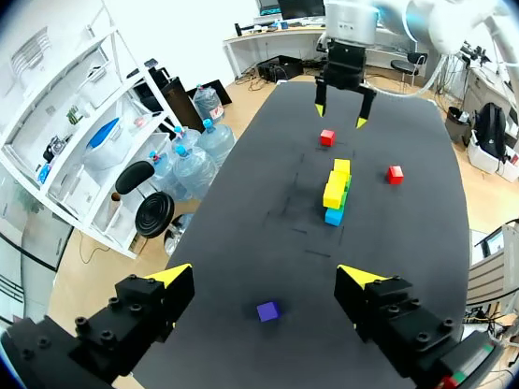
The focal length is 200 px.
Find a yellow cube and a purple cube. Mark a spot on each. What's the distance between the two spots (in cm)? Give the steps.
Yellow cube: at (332, 196), depth ≈ 31.3 cm
Purple cube: at (267, 310), depth ≈ 29.1 cm
Gap across the image ≈ 22.0 cm
Depth gap = 31.3 − 29.1 = 2.2 cm
Total distance = √(gap across the image² + depth gap²) = √(22.0² + 2.2²) = 22.1 cm
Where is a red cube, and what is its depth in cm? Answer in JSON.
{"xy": [327, 136], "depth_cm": 47.5}
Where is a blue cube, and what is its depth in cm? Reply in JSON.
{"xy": [334, 215], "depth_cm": 35.5}
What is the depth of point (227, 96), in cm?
204.1
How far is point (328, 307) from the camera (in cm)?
29.4
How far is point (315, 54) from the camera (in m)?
2.400
